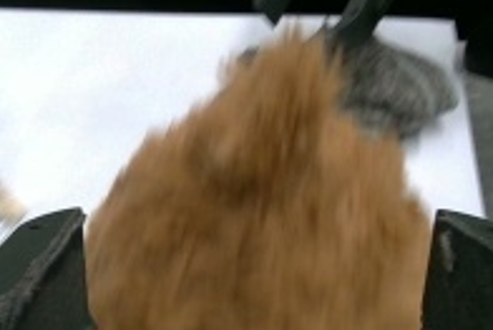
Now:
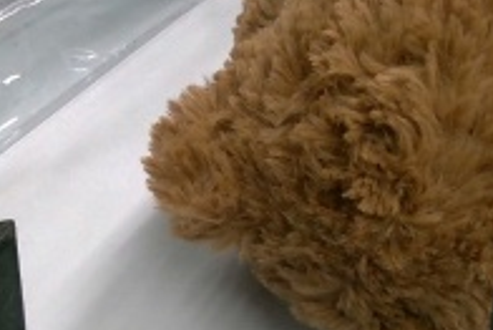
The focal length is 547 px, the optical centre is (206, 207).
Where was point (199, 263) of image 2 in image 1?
out of view
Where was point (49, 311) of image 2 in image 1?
out of view
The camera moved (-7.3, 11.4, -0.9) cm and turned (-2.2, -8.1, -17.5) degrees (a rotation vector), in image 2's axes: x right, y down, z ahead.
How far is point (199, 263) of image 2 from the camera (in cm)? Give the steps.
In image 1: out of view, so can't triangulate
Depth by eye ~ 23.0 cm
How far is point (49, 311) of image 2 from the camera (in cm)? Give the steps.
In image 1: out of view, so can't triangulate
Depth by eye ~ 21.3 cm
